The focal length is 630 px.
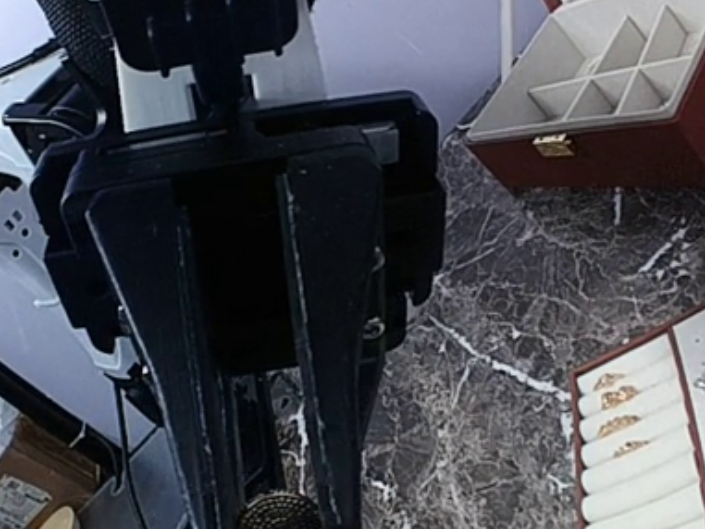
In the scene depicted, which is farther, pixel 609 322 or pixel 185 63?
pixel 609 322

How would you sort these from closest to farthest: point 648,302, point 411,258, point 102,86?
point 411,258
point 102,86
point 648,302

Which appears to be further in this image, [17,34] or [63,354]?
[63,354]

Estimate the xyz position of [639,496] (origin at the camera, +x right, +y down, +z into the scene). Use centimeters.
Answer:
(12.5, 10.0, 24.4)

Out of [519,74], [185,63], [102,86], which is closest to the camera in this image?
[185,63]

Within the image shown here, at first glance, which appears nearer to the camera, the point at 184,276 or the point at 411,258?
the point at 184,276

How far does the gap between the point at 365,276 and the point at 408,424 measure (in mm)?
344

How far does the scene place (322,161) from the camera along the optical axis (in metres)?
0.13

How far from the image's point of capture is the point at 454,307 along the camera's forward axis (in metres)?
0.50

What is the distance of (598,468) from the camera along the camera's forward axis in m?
0.27

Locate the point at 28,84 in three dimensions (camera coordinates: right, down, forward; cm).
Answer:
(-15.9, -8.9, 27.6)

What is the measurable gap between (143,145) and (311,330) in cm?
6.5

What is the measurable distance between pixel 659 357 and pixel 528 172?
0.25 m

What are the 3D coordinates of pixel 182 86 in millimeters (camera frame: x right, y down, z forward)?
(-41, -44, 147)

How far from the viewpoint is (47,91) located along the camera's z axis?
263 millimetres

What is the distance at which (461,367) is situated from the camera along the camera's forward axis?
441 millimetres

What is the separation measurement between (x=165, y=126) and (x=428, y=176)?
0.07 m

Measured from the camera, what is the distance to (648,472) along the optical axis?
0.25 metres

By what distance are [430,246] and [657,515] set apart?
16.5 cm

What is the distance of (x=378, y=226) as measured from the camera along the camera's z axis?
4.94 inches

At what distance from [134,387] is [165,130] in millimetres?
436

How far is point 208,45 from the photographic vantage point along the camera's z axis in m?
0.11

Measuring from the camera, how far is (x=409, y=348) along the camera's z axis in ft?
1.66
